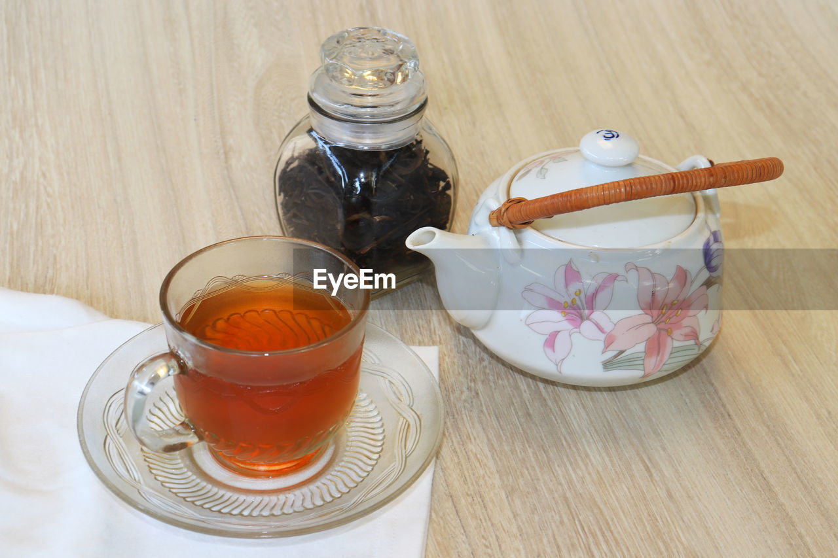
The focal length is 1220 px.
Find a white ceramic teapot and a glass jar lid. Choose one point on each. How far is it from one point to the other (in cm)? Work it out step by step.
White ceramic teapot: at (587, 270), depth ≈ 53.3 cm
Glass jar lid: at (368, 76), depth ≈ 57.3 cm
Difference across the image ≈ 13.3 cm
Depth difference = 57.3 - 53.3 = 4.0 cm
Straight-line distance = √(difference across the image² + depth difference²) = √(13.3² + 4.0²) = 13.9 cm
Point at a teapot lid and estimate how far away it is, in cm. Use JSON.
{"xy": [595, 171], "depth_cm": 55.1}
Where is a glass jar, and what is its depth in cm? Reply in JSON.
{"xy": [367, 156], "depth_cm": 58.7}
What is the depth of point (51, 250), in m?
0.650
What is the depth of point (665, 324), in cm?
54.8
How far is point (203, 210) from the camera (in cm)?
68.6
